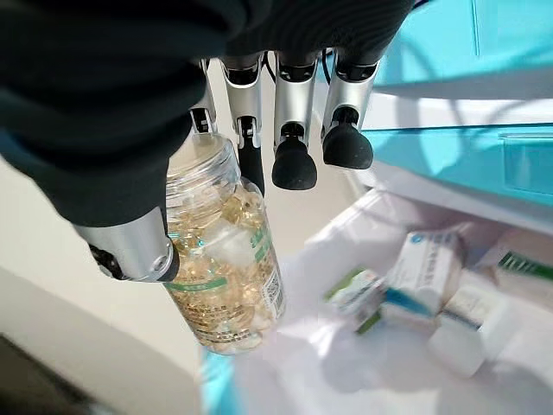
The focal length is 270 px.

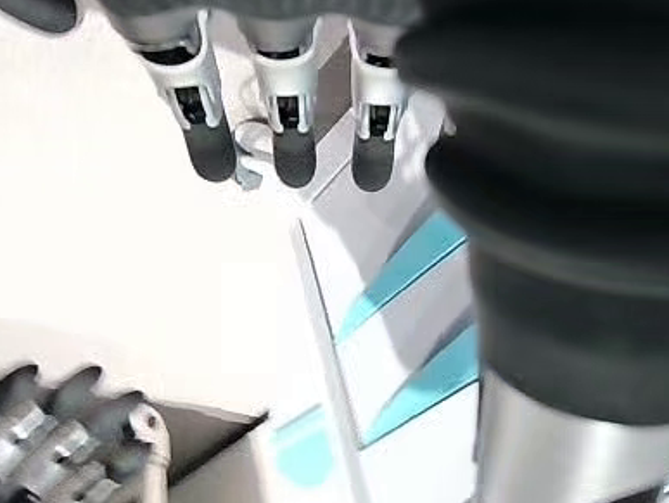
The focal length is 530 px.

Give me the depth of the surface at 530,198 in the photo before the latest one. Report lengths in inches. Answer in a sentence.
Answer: Looking through the camera, the surface at 530,198 in the photo before the latest one is about 6.8 inches away.
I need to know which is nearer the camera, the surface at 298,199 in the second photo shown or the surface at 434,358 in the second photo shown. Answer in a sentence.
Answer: Measured from the camera, the closer of the surface at 298,199 in the second photo shown and the surface at 434,358 in the second photo shown is the surface at 434,358 in the second photo shown.
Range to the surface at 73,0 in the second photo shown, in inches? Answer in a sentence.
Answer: The z-distance from the camera to the surface at 73,0 in the second photo shown is 27.8 inches.
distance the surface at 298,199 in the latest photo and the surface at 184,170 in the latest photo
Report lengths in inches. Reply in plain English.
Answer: Straight-line distance, the surface at 298,199 in the latest photo to the surface at 184,170 in the latest photo: 9.8 inches.
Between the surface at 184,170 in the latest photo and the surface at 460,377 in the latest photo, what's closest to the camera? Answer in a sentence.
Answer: Between the surface at 184,170 in the latest photo and the surface at 460,377 in the latest photo, the one that comes first in depth is the surface at 460,377 in the latest photo.
